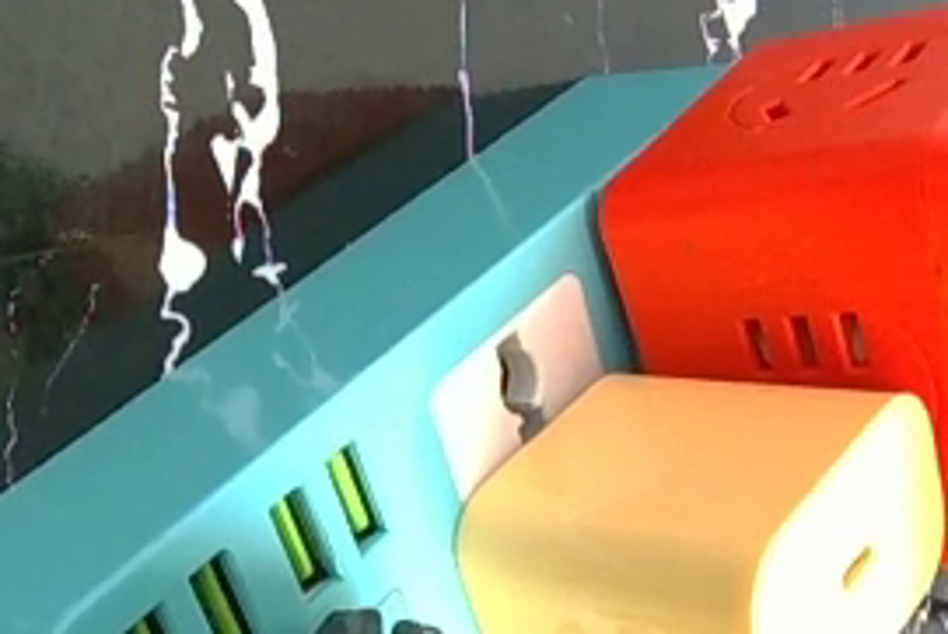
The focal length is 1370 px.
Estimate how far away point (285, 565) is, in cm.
14.6
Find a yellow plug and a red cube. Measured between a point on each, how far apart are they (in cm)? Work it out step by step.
Yellow plug: pixel (704, 551), depth ≈ 14.4 cm
Red cube: pixel (942, 204), depth ≈ 15.1 cm
Gap in the image plane ≈ 4.7 cm
Depth gap = 15.1 - 14.4 = 0.7 cm
Distance = sqrt(gap in the image plane^2 + depth gap^2) = sqrt(4.7^2 + 0.7^2) = 4.8 cm
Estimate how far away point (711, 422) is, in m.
0.165
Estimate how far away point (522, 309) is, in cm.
17.4
